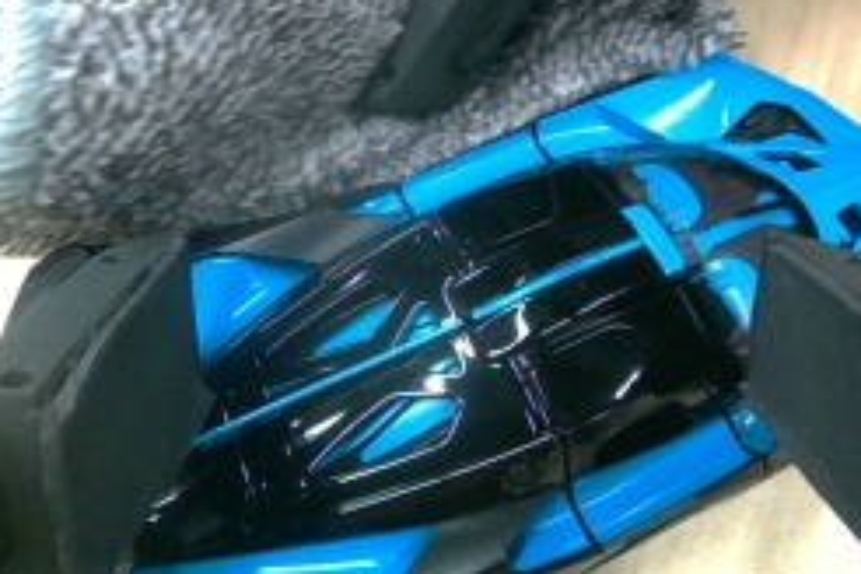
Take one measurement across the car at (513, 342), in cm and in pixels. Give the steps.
Actual size ≈ 6.1 cm
Opposite edges: (450, 162), (592, 564)
Size in the image = √((592 − 450)² + (564 − 162)²) = 426 px
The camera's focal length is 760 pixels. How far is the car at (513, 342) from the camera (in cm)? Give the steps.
Depth = focal length × actual size / size in the image = 760 × 6.1 / 426 = 10.9 cm
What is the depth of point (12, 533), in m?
0.061
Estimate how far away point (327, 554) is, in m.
0.092
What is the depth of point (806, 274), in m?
0.076
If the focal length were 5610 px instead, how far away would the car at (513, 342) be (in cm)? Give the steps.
Depth = focal length × actual size / size in the image = 5610 × 6.1 / 426 = 80.3 cm
